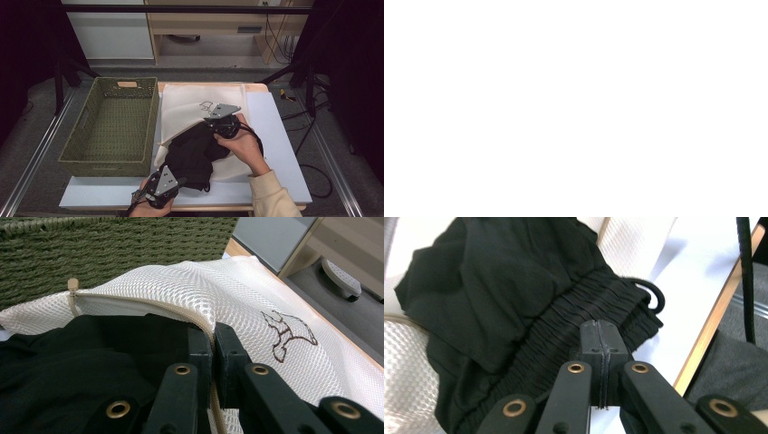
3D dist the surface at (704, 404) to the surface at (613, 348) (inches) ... 1.5
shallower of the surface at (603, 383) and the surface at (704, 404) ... surface at (704, 404)
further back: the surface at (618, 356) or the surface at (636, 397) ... surface at (618, 356)
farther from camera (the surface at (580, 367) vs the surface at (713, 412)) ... surface at (580, 367)
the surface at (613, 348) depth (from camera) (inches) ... 3.4
